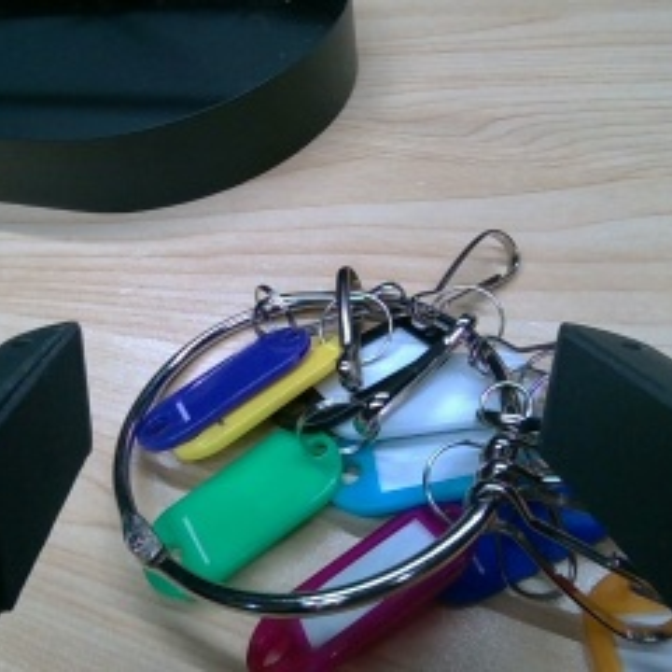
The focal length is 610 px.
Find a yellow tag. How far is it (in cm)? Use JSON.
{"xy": [228, 429], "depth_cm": 13.2}
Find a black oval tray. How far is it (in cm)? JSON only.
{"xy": [82, 105], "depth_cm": 26.2}
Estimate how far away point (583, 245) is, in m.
0.162
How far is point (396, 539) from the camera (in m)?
0.115
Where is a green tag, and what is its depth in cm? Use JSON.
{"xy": [233, 516], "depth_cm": 12.6}
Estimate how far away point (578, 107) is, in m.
0.198
